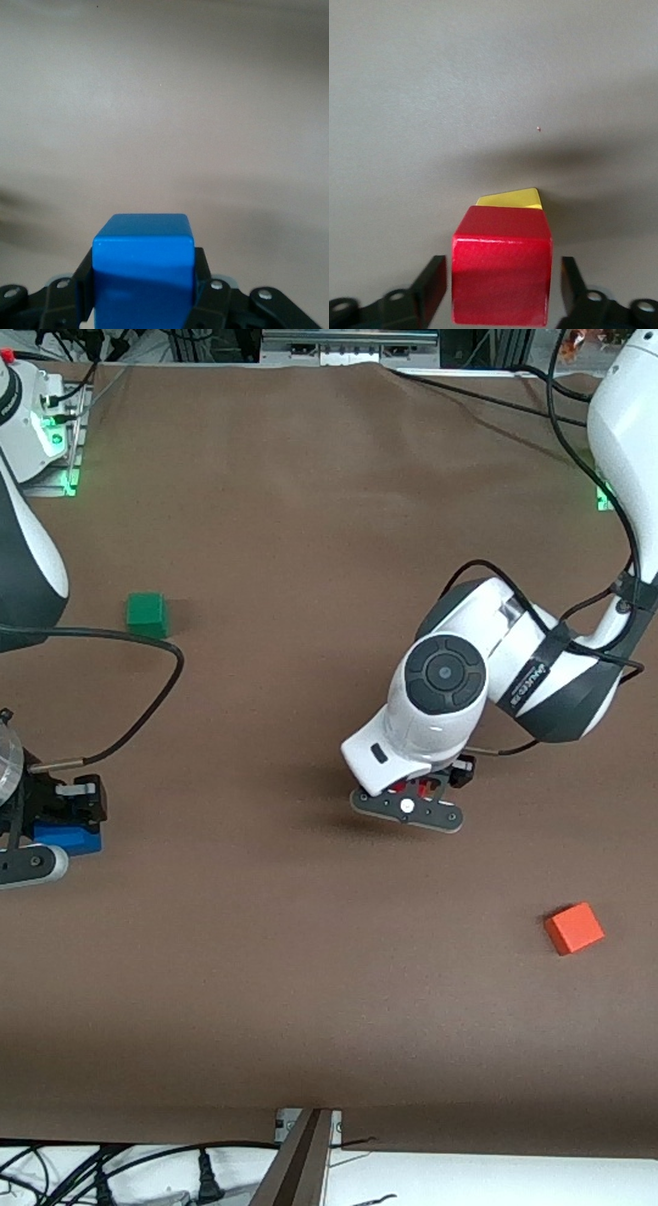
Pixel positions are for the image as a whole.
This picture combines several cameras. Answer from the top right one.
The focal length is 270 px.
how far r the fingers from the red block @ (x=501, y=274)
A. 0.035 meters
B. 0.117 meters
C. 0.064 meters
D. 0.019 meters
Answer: A. 0.035 meters
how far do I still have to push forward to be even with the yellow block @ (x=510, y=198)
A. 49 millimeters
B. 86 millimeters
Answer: A. 49 millimeters
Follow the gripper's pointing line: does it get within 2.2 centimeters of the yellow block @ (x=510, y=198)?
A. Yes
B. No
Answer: B. No
